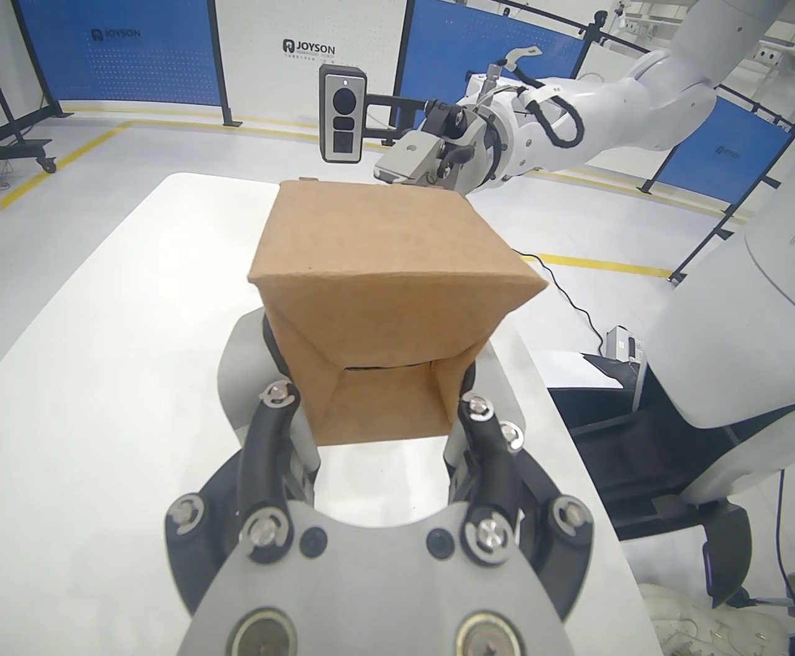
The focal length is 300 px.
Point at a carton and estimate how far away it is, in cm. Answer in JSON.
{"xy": [378, 248], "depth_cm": 7.9}
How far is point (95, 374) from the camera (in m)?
0.272
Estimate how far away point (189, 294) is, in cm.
36.2
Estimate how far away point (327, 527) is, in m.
0.060
